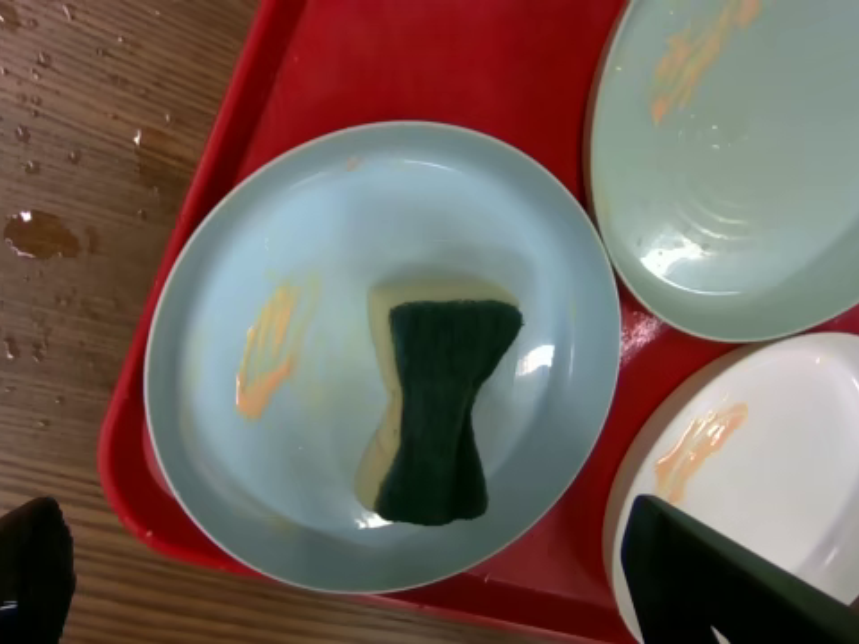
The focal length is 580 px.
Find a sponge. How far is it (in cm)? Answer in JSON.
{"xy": [444, 338], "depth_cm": 20.1}
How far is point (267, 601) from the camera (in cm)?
25.2
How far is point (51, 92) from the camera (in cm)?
18.7
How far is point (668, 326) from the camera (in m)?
0.261
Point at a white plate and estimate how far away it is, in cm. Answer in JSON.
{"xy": [802, 489], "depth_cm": 30.6}
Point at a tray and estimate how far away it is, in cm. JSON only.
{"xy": [484, 65], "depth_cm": 21.4}
